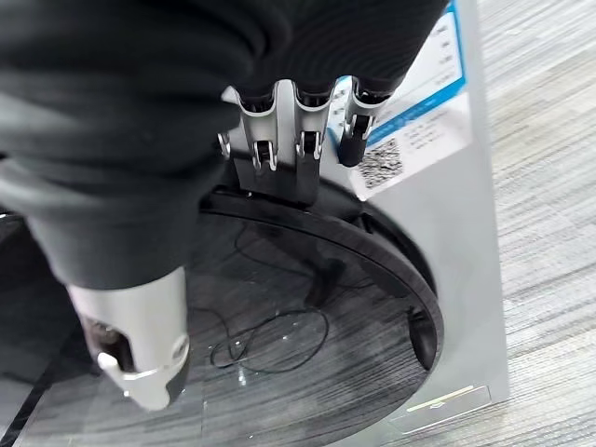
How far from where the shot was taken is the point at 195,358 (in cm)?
24.5

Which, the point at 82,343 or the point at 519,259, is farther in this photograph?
the point at 519,259

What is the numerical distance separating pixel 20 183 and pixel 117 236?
0.020 meters

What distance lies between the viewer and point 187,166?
0.204 ft

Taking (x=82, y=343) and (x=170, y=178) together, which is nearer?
(x=170, y=178)

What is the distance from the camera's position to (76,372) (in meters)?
0.246

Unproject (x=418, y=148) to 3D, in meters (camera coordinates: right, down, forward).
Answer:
(0.086, -0.057, 0.189)

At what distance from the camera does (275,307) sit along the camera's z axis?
207 mm

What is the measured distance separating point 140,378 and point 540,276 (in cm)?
77.3

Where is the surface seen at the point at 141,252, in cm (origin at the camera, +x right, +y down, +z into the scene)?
(-3.1, 0.3, 6.5)

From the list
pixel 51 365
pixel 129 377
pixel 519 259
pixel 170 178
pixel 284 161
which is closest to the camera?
pixel 170 178

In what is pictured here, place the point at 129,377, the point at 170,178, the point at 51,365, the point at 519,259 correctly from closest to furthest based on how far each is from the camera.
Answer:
the point at 170,178 < the point at 129,377 < the point at 51,365 < the point at 519,259

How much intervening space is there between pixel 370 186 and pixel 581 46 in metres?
0.972

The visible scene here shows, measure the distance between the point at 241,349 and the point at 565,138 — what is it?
2.771ft

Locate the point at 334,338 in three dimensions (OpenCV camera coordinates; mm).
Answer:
(45, 90, 261)

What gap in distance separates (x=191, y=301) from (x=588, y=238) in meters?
0.786

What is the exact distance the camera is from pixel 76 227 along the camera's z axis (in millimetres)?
61

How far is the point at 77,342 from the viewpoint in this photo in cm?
21.5

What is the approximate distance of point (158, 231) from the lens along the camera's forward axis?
0.214ft

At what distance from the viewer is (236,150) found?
6.11 inches

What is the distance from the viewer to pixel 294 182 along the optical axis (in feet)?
0.460

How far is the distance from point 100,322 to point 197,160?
0.149 feet

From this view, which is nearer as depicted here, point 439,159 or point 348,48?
point 348,48
